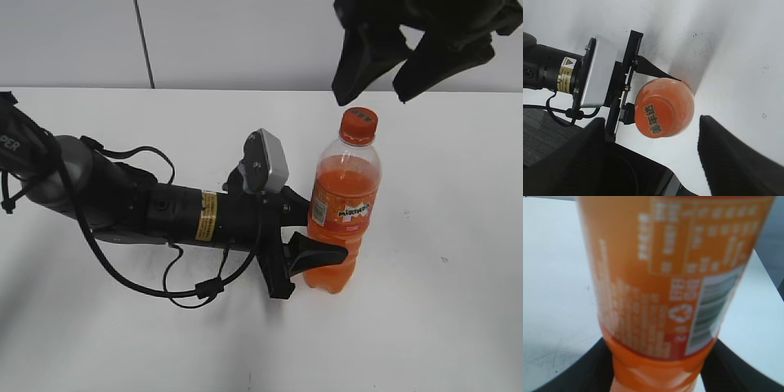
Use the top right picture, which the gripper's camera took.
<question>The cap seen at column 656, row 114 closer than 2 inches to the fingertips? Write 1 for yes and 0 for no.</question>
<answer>1</answer>
